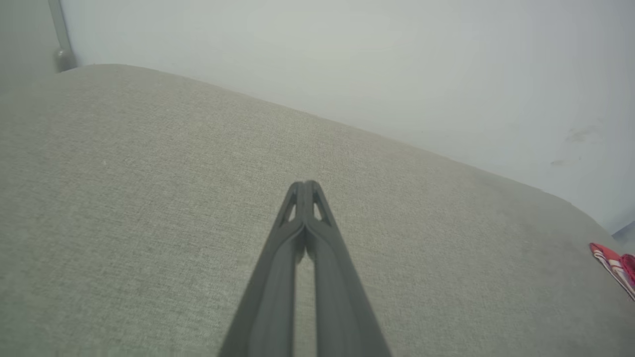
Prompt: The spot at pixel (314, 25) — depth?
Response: About 0.534m

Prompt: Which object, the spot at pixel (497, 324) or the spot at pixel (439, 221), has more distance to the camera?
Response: The spot at pixel (439, 221)

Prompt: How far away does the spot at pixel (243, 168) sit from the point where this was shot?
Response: About 0.271m

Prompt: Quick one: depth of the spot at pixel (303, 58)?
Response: About 0.579m

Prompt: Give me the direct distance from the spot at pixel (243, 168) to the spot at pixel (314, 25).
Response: About 0.422m

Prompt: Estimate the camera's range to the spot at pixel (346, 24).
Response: About 0.528m

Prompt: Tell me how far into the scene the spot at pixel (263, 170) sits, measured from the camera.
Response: About 0.278m

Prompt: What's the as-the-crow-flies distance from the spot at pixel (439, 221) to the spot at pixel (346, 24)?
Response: About 0.456m

